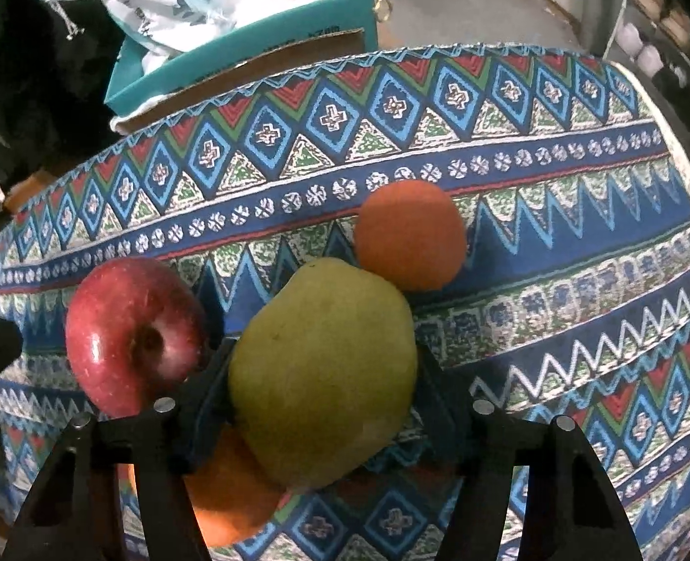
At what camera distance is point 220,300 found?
145 mm

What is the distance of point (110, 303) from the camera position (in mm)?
85

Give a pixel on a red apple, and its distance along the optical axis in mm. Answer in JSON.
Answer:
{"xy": [132, 335], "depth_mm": 87}

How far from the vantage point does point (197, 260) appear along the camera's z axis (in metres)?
0.151

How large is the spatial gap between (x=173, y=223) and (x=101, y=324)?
0.090m

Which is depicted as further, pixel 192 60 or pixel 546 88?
pixel 192 60

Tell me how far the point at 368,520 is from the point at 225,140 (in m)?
0.213

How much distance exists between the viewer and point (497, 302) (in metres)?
0.129

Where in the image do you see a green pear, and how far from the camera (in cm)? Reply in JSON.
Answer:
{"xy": [321, 370], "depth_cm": 7.8}

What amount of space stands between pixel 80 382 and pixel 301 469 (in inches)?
3.69

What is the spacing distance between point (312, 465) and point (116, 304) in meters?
0.087

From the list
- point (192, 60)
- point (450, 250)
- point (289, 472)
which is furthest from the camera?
point (192, 60)

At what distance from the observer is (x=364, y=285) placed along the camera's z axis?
90 millimetres

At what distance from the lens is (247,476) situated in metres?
0.085

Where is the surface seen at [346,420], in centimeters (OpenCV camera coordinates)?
(0.1, 3.9, 7.8)

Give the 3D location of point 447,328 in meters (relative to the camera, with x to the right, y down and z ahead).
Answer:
(0.046, 0.022, 0.130)

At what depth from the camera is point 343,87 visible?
0.144 meters

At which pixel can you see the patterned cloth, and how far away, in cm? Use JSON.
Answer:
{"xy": [558, 245], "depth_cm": 12.8}

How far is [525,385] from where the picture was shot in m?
0.116

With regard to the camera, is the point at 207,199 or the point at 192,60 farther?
the point at 192,60
